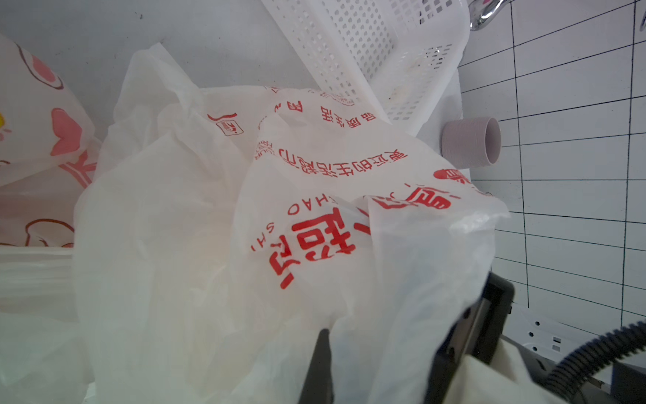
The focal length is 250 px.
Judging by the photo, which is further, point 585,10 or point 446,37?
point 585,10

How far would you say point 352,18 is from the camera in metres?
0.360

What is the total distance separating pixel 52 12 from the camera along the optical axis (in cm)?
18.4

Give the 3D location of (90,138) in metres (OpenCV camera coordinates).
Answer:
(-0.175, -0.045, 0.188)

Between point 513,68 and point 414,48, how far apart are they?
29.2cm

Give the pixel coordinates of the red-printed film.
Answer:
(303, 225)

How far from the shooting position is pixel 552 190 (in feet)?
1.815

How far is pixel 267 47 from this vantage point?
28.6 cm

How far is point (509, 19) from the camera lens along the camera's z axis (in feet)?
1.664

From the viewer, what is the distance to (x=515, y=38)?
1.675 feet

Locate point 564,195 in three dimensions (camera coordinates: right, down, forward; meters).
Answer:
(0.530, -0.015, 0.539)

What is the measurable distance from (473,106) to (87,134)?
2.367ft

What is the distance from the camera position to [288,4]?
0.805ft

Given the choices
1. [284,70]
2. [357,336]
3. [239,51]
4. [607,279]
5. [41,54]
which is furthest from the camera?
[607,279]

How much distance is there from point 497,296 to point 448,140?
468 millimetres

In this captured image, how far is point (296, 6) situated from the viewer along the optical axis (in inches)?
9.31

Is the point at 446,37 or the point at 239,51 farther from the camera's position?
the point at 446,37

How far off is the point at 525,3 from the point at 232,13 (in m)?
0.572
